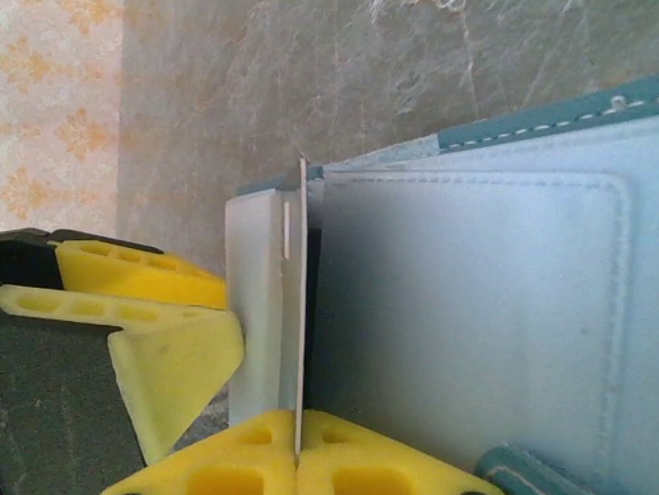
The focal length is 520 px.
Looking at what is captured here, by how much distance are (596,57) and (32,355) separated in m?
0.118

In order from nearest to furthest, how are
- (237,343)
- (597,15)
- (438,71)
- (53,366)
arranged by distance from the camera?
(597,15) → (438,71) → (53,366) → (237,343)

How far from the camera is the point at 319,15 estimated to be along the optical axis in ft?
0.422

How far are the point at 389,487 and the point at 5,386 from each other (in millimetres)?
88

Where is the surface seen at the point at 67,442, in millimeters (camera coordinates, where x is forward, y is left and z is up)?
(116, 61, -45)

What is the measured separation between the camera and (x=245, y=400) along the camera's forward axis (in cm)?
14.3

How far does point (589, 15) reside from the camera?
0.214ft

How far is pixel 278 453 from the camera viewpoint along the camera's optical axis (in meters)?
0.074

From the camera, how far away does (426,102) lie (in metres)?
0.093

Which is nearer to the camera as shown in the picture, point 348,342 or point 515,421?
point 515,421

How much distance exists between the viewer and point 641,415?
55 mm

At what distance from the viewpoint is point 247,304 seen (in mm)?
141

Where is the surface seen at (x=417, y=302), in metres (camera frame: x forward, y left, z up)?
(0.083, -0.014, -0.009)

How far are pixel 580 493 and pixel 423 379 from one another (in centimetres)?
2.7

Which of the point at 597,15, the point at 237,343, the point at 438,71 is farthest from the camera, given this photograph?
the point at 237,343

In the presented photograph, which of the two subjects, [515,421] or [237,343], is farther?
[237,343]

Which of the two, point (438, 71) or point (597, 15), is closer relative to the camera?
point (597, 15)

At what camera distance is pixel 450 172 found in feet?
0.252

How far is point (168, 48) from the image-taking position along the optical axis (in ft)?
0.980

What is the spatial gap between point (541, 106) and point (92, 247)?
154 mm

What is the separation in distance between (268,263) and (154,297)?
6.6cm

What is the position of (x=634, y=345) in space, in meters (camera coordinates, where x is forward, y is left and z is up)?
(0.055, -0.032, -0.010)

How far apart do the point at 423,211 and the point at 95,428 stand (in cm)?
9.1
